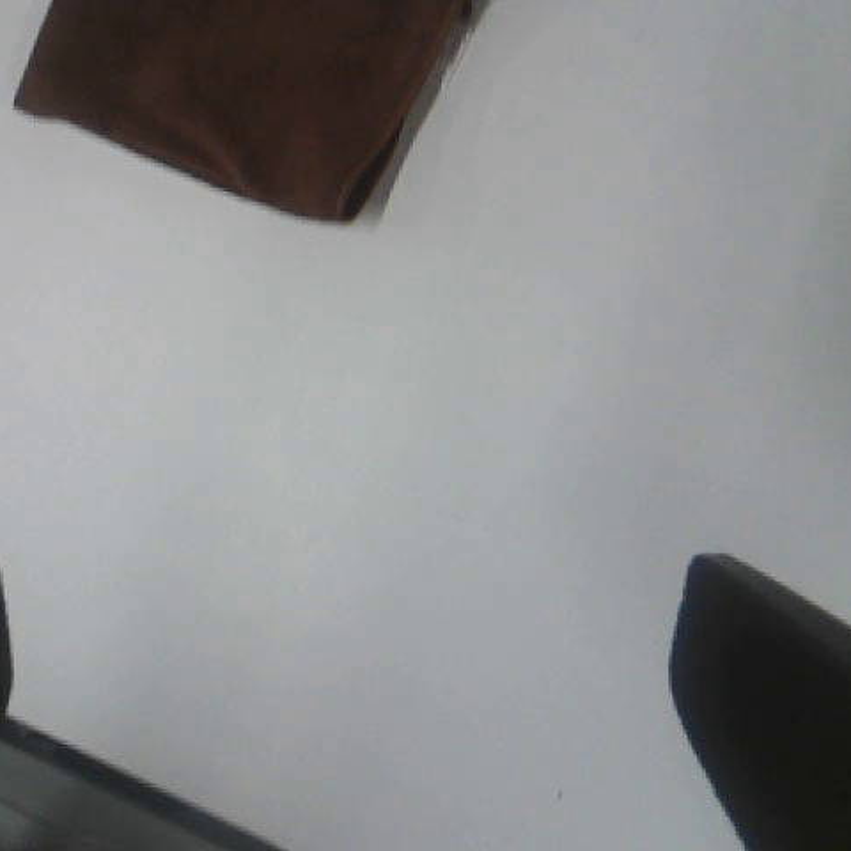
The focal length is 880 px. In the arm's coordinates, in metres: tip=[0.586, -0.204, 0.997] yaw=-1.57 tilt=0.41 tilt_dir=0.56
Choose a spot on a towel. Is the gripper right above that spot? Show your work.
Towel: pixel (238, 91)
Where the gripper would land: (460, 462)
Gap right in the picture ≈ -0.094 m
Gap up in the picture ≈ 0.154 m
Picture right, in the arm's axes = (cos(yaw), sin(yaw)) = (cos(-1.57), sin(-1.57)) = (0.001, -1.000)
Picture up, in the arm's axes = (-sin(yaw), cos(yaw)) = (1.000, 0.001)
Move = gap right · picture right + gap up · picture up = -0.094 · (0.001, -1.000) + 0.154 · (1.000, 0.001) = (0.154, 0.094) m
Target = tip + move = (0.586, -0.204) + (0.154, 0.094) = (0.740, -0.110) m
Length of the move = √(0.154² + 0.094²) = 0.180 m
Lined up (within 0.02 m)? 0.180 ≥ 0.02, so no
